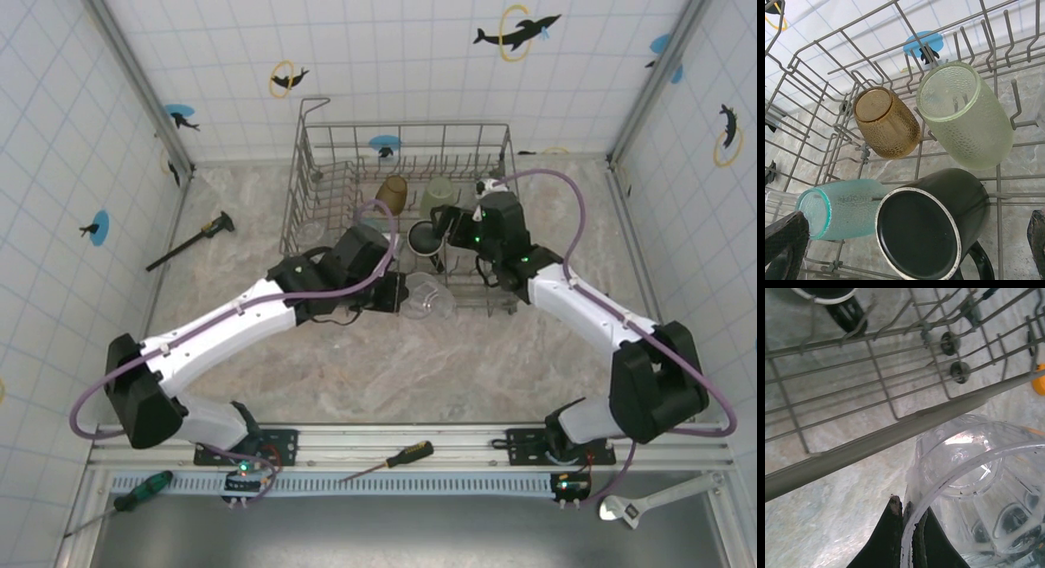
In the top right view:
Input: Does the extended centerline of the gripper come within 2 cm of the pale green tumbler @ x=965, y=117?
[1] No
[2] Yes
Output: 1
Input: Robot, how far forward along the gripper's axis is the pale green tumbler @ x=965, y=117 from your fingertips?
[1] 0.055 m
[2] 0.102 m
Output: 2
